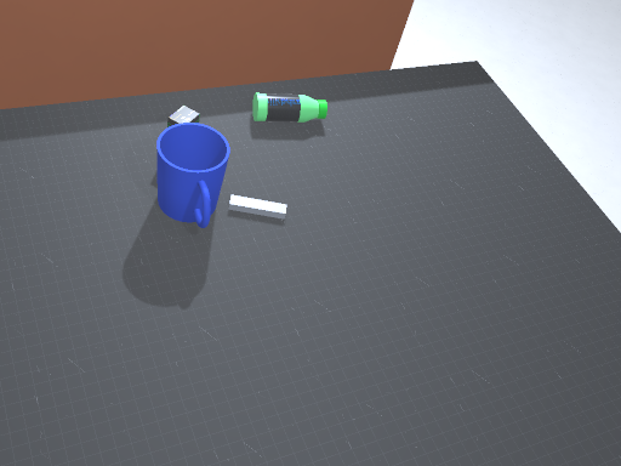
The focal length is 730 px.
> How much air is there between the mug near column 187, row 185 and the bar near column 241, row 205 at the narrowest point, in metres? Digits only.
0.017
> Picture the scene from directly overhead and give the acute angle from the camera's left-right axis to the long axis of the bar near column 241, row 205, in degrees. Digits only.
3
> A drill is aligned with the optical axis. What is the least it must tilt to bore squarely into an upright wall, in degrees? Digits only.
47
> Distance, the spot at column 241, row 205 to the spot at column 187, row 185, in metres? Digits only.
0.109
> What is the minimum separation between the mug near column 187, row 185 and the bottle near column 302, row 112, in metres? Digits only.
0.155
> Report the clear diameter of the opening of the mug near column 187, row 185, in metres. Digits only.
0.086
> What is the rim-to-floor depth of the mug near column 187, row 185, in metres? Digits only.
0.094
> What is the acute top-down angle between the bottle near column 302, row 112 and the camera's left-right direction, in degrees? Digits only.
11
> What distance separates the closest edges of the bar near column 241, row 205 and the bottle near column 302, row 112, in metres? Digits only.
0.167
